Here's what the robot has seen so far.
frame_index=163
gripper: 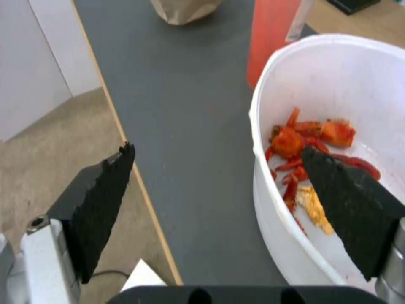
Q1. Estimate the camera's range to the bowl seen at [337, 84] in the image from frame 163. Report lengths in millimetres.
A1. approximately 250 millimeters

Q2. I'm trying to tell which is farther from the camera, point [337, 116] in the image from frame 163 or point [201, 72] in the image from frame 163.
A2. point [201, 72] in the image from frame 163

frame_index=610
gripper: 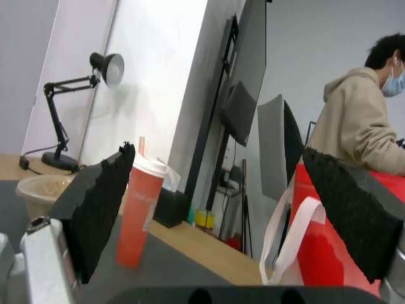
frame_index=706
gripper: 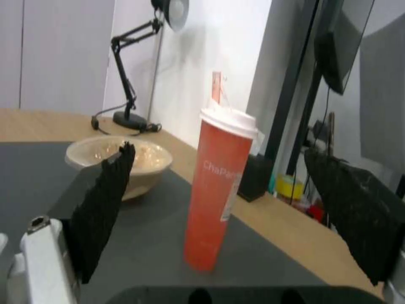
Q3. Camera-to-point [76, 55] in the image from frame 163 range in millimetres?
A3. approximately 1269 millimeters

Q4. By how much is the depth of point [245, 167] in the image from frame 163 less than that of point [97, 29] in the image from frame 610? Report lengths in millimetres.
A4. 872 millimeters

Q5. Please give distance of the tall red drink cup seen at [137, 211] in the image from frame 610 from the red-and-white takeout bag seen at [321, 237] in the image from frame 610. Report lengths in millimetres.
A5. approximately 351 millimeters

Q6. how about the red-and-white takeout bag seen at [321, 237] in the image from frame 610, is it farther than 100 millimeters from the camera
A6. yes

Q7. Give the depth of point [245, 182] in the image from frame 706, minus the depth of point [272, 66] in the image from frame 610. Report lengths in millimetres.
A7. -2234 millimeters

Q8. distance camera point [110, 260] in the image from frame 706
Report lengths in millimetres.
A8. approximately 276 millimeters

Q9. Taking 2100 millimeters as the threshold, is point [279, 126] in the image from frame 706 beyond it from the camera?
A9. no

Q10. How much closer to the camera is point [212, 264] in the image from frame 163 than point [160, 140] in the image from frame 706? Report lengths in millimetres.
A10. 641 millimeters

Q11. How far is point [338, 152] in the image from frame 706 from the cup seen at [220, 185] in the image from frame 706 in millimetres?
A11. approximately 2541 millimeters

